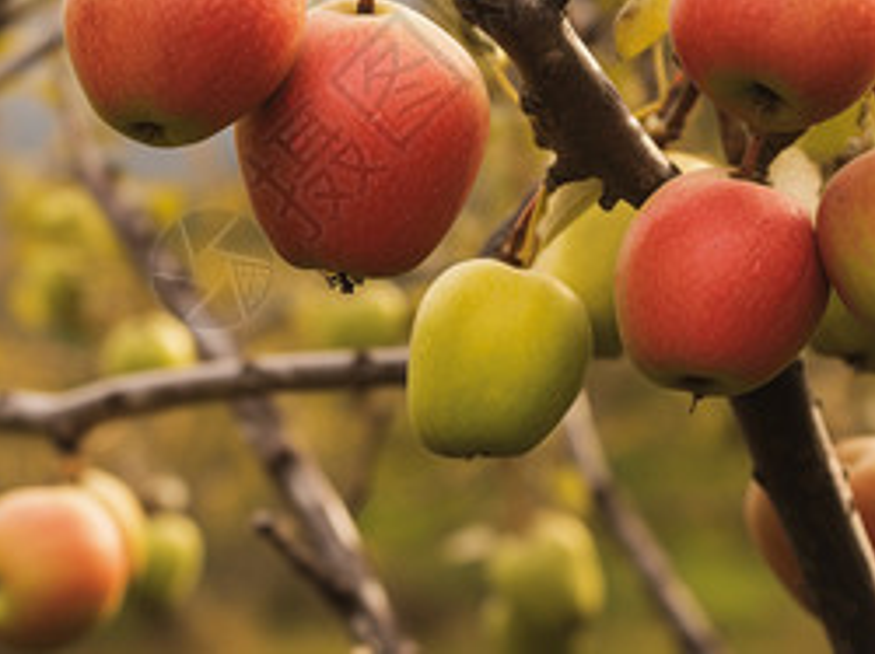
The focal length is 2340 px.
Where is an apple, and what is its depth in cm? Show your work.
Position in the image: (365, 141)
Opposite edges: (313, 267), (418, 15)
Span in the image = √((418 - 313)² + (267 - 15)²) = 273 px
True span ≈ 7.0 cm
Distance = focal length × true span / span in the image = 2340 × 7.0 / 273 = 60.0 cm
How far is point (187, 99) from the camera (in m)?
0.59
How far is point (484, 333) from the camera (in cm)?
63.5
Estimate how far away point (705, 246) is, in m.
0.59
